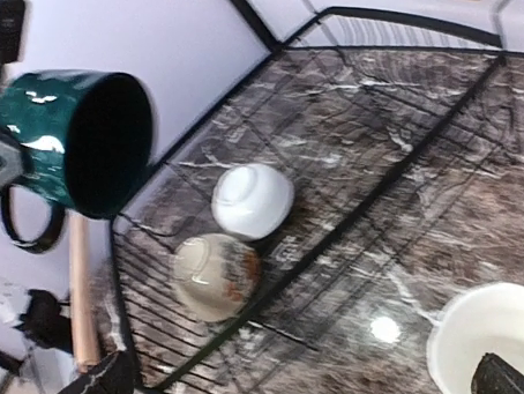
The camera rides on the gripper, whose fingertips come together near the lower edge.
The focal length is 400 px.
(1) Aligning with the dark green mug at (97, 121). Lateral correction? Vertical correction? Roughly is fine. Spell it out.
Solution: fourteen centimetres to the left, two centimetres up
(2) What's the sideways correction so the jaws line up with the white bowl at (253, 194)? Roughly is fine. Spell it out.
Solution: six centimetres to the left
(3) How far is the dark green mug from me, looking through this camera? Roughly is fine. Spell it out.
Solution: twenty-four centimetres
(4) What's the spacing between the jaw tips and the cup at (504, 319)? Roughly is fine. Spell it out.
Solution: seventeen centimetres
(5) how far ahead along the gripper direction is the white bowl at (253, 194)
Roughly is fine. Spell it out.
Solution: thirty-seven centimetres
